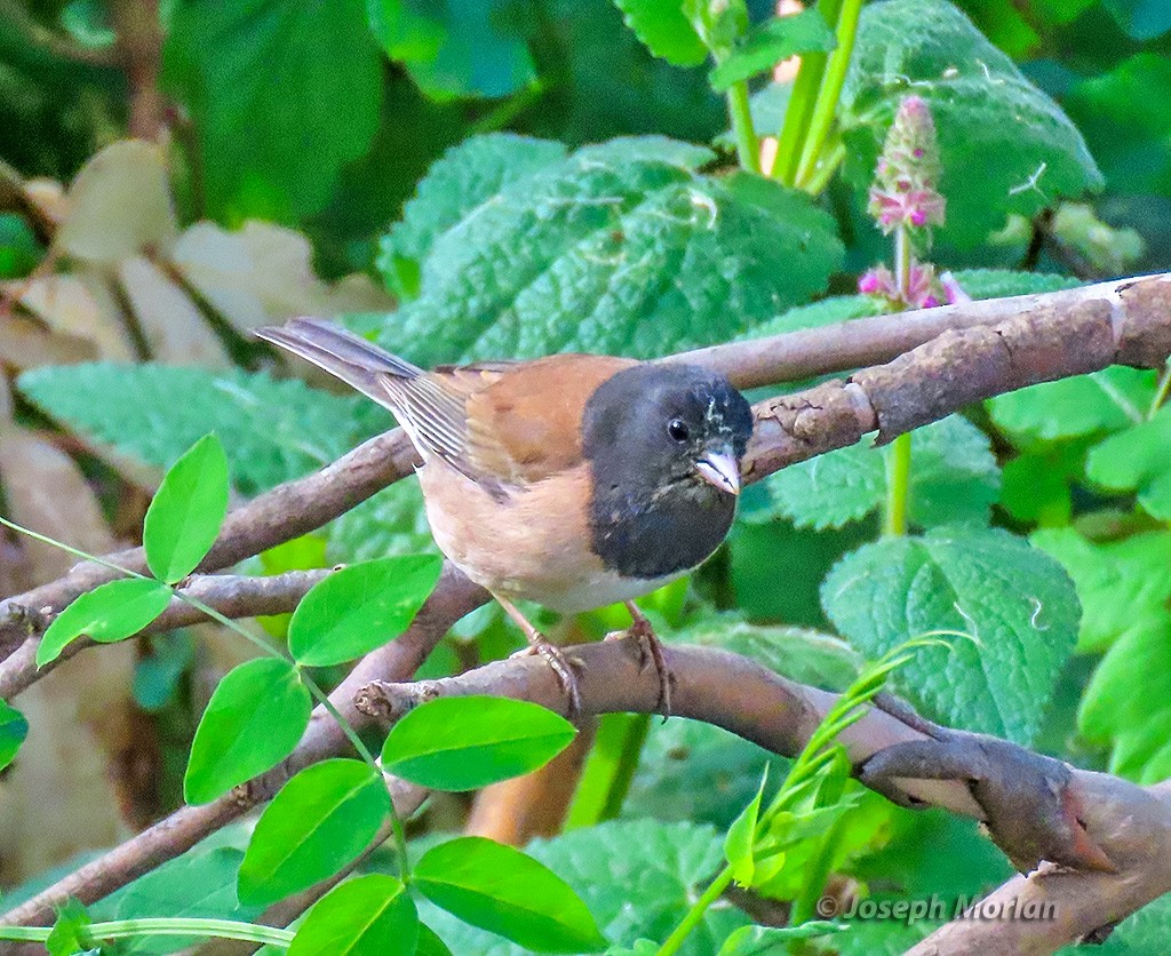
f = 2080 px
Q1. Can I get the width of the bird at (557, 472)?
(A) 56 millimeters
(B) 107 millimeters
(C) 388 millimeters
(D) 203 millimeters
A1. (A)

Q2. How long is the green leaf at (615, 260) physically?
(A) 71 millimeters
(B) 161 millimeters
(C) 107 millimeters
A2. (C)

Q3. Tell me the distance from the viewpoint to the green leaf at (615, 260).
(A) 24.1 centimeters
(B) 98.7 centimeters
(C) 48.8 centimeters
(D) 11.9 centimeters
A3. (C)

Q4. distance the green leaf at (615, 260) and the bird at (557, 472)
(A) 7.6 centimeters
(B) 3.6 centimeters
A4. (A)

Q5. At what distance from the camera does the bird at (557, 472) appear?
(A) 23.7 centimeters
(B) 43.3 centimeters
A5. (B)

